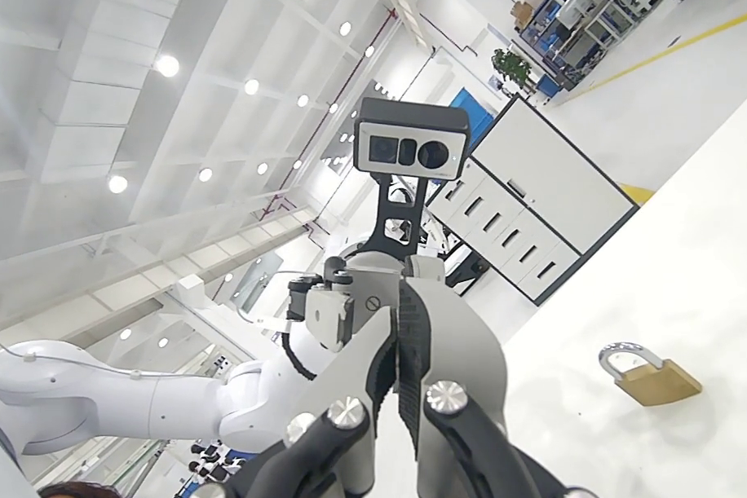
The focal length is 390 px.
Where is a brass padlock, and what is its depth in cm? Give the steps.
Position in the image: (655, 383)
Edge pixels: (609, 345), (679, 400)
Apparent span = sqrt((679 - 609)^2 + (400 - 345)^2) = 89 px
Physical span ≈ 6.2 cm
Distance from the camera = focal length * physical span / apparent span = 390 * 6.2 / 89 = 27.2 cm
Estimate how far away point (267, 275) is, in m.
6.233
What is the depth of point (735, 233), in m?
0.315
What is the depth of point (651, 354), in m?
0.260
